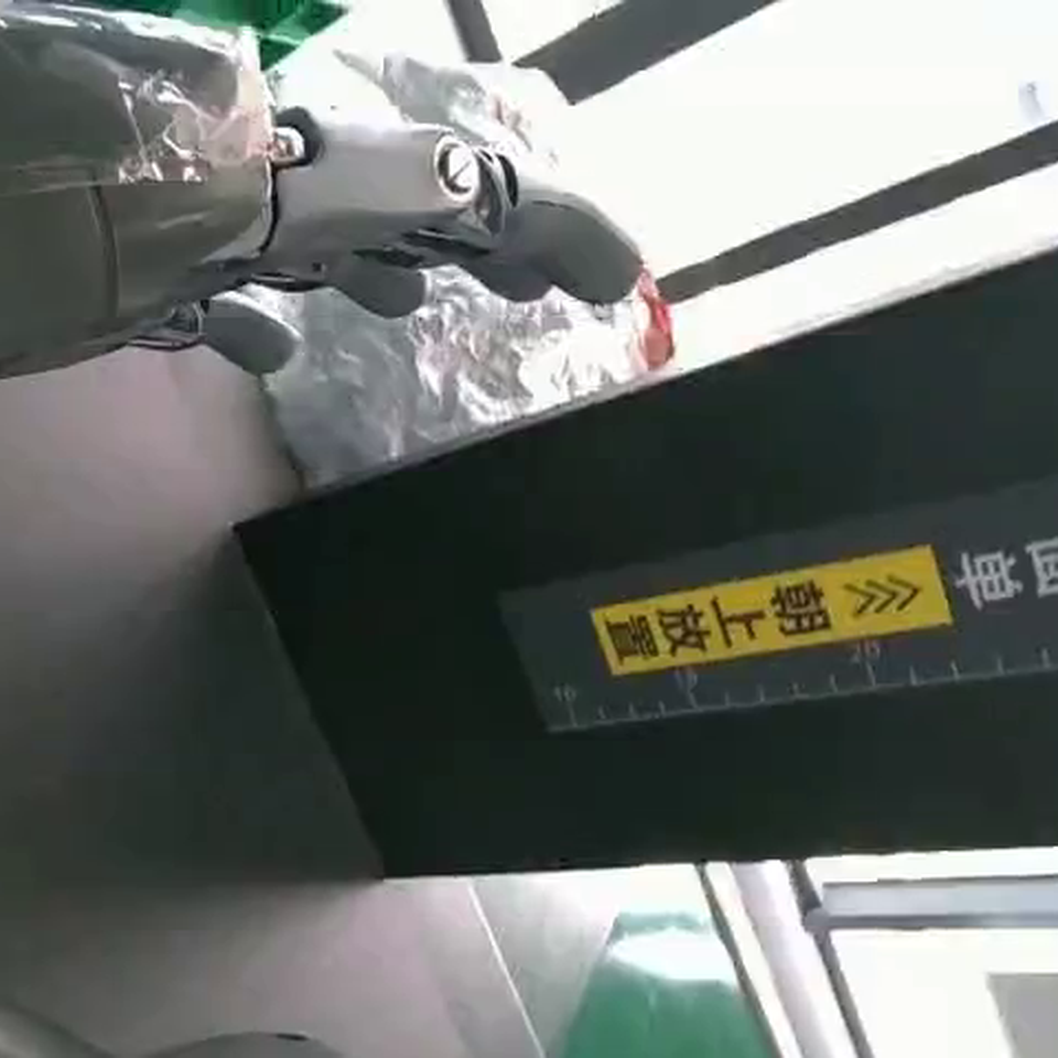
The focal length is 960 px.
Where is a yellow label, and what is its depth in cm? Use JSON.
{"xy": [871, 596], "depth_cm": 22.7}
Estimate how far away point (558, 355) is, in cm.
42.1
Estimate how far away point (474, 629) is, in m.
0.28
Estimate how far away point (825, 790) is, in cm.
24.7
